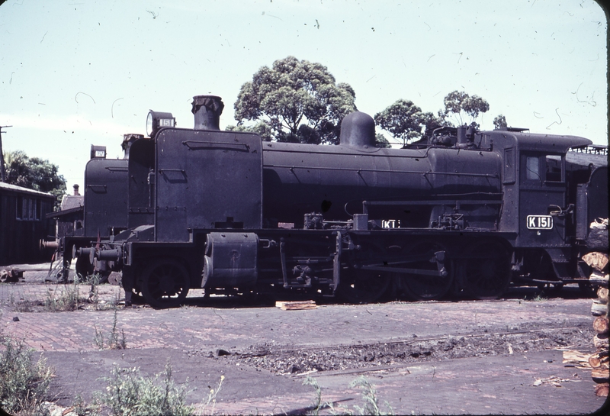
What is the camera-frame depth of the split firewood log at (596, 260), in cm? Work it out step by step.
Edges: (582, 259), (608, 259)
Real size across the line of sight ≈ 26.8 cm
Apparent size = 608 - 582 = 26 px
Focal length ≈ 600 px
Depth = focal length · real size / apparent size = 600 · 26.8 / 26 = 618.5 cm
